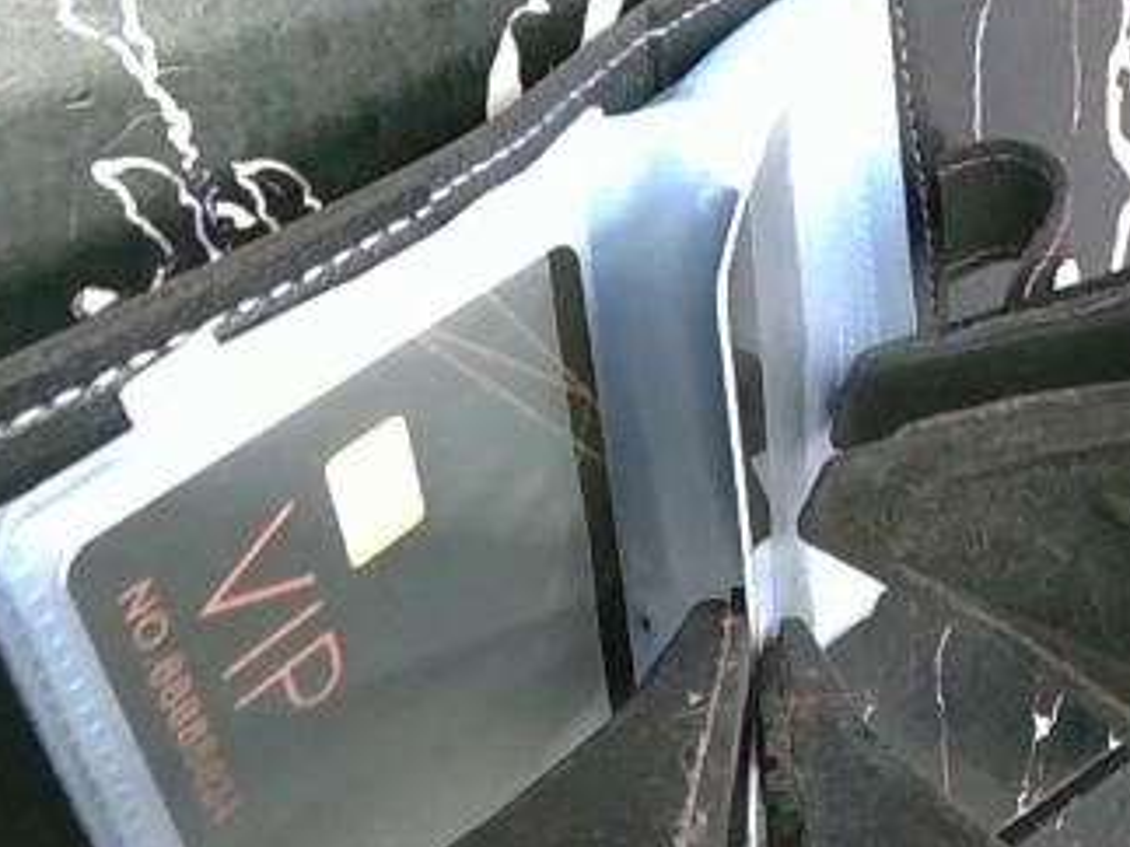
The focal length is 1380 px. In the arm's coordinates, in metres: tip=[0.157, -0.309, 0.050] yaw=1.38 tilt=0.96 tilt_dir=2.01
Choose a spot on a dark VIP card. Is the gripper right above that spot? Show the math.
Dark VIP card: pixel (355, 631)
Going straight down, the gripper lands at: (587, 578)
Offset right in the image: about -0.033 m
Offset up in the image: about 0.007 m (measured in the arm's xy plane; from this camera angle, the point appears below the landing spot)
Image right, in the arm's axes = (cos(yaw), sin(yaw)) = (cos(1.38), sin(1.38)) = (0.190, 0.982)
Image up, in the arm's axes = (-sin(yaw), cos(yaw)) = (-0.982, 0.190)
Move = offset right * image right + offset up * image up = -0.033 * (0.190, 0.982) + 0.007 * (-0.982, 0.190) = (-0.013, -0.031) m
Target = tip + move = (0.157, -0.309) + (-0.013, -0.031) = (0.144, -0.340) m
Length of the move = sqrt((-0.013)^2 + (-0.031)^2) = 0.034 m
Lined up (within 0.02 m)? 0.034 >= 0.02, so no
